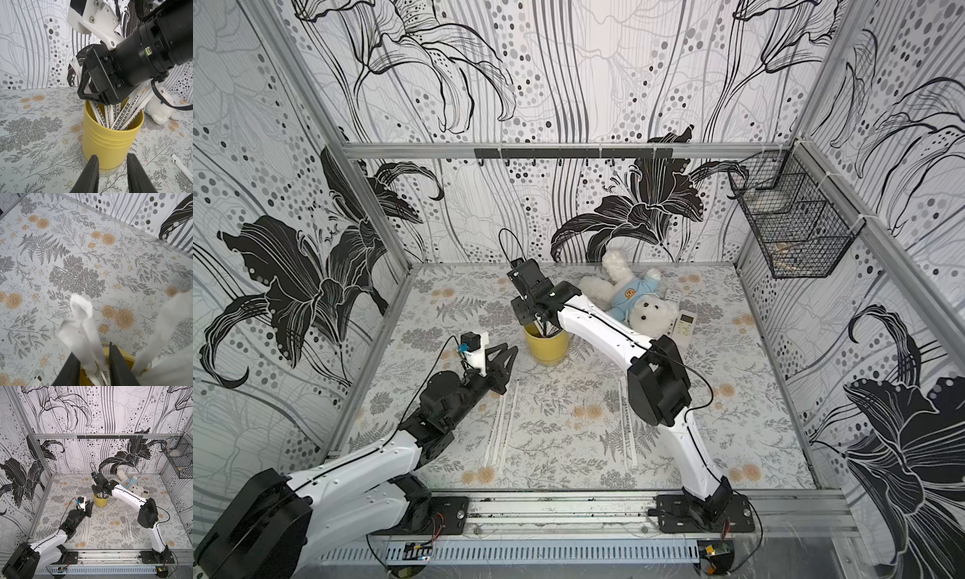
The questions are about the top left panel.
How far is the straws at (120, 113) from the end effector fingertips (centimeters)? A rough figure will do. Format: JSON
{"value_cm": 14}
